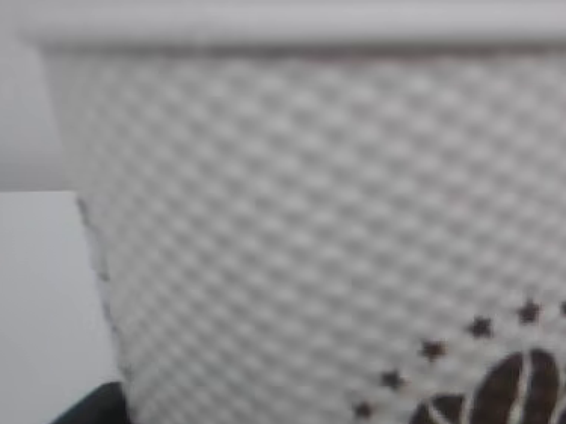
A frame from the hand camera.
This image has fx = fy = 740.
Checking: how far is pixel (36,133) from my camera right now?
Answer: About 31.2 centimeters.
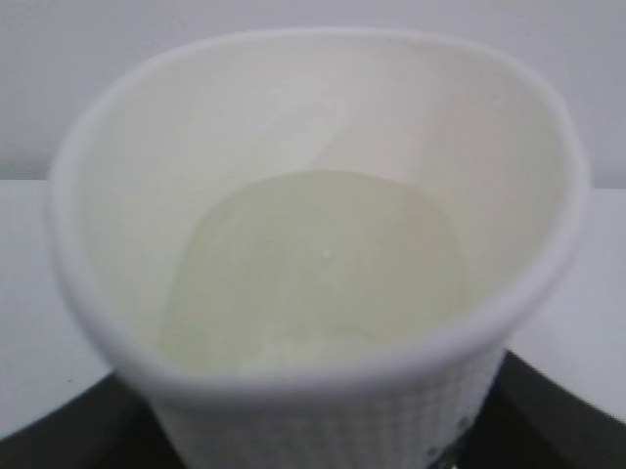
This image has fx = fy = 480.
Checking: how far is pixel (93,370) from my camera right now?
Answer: About 20.0 centimeters.
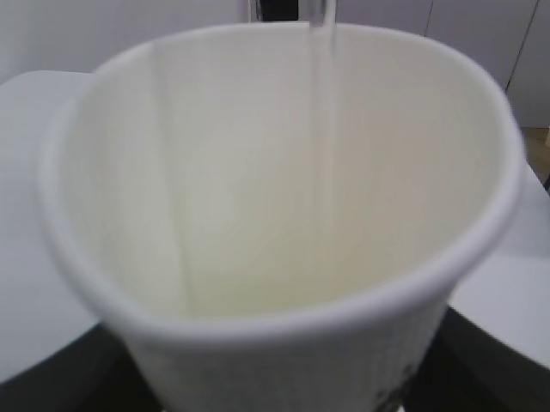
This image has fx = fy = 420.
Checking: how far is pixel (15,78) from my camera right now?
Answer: About 51.2 centimeters.
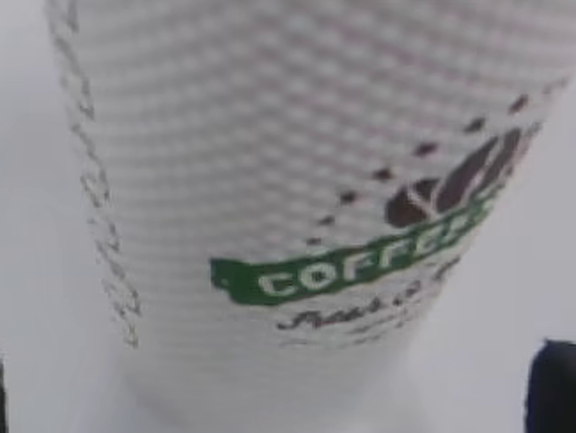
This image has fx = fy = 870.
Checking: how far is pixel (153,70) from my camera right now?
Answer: About 8.6 centimeters.
